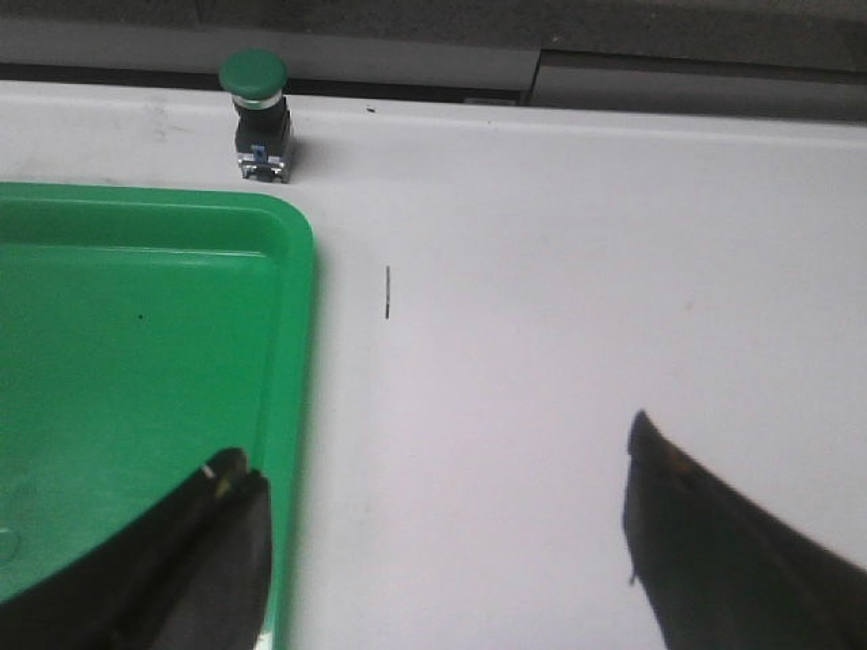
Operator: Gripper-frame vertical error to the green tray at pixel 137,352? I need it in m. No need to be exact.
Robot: Down: 0.08 meters.
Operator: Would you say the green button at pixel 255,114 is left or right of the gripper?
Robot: Left.
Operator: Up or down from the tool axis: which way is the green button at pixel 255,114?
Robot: Up.
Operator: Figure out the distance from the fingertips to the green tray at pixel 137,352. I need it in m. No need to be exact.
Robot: Approximately 0.29 meters.
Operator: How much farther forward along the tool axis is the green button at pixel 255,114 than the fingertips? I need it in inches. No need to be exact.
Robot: Approximately 12 inches.
